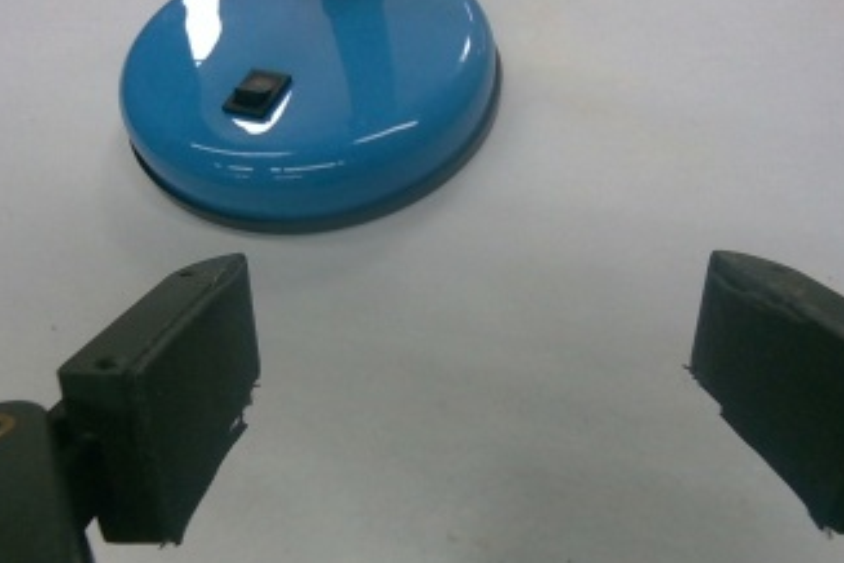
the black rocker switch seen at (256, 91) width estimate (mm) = 14
